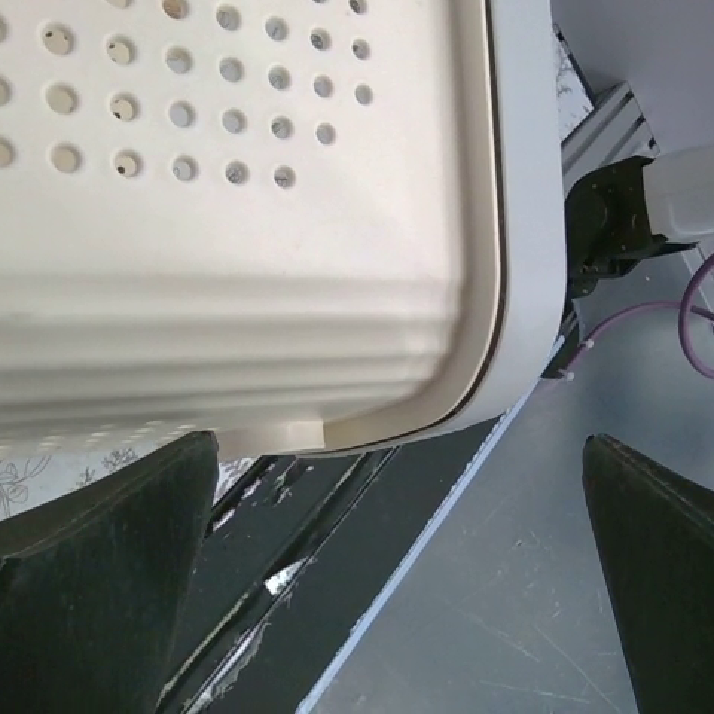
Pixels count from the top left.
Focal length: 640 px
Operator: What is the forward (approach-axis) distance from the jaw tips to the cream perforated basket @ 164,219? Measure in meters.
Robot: 0.017 meters.
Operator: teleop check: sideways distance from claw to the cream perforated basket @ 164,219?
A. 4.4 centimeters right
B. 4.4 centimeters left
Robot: B
